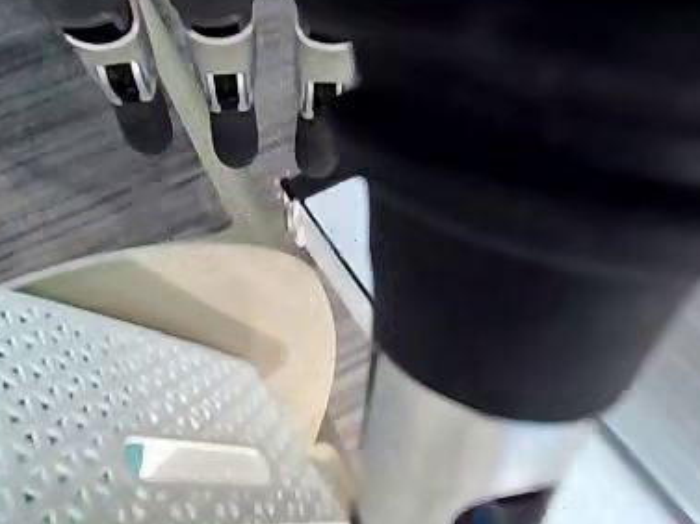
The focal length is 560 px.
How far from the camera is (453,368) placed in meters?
0.084

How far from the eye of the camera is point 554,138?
0.060 meters

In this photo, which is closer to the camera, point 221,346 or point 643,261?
point 643,261

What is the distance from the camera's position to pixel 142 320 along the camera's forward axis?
314mm

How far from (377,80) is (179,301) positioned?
0.276 metres

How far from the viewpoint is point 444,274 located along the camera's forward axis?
0.242ft

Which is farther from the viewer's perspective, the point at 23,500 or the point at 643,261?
the point at 23,500

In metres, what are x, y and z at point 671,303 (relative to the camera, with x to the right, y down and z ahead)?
(0.042, 0.005, 0.079)

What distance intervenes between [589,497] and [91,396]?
1.572ft

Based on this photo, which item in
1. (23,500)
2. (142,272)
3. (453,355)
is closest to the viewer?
(453,355)

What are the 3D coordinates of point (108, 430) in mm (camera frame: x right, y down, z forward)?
(-103, 71, 229)

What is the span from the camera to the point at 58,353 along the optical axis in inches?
9.50

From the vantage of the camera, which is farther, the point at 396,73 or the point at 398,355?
the point at 398,355

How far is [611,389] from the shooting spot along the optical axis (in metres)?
0.090

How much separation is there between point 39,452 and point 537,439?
183mm

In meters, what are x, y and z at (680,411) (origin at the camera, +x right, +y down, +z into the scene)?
(0.240, 0.109, 0.437)

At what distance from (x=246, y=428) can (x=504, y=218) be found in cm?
28.4

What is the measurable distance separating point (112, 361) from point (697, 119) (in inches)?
10.37

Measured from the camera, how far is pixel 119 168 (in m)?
0.691

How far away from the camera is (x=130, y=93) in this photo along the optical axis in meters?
0.129

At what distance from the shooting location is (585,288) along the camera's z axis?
70 mm

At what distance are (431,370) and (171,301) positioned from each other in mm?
256

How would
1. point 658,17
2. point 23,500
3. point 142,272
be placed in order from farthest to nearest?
1. point 142,272
2. point 23,500
3. point 658,17
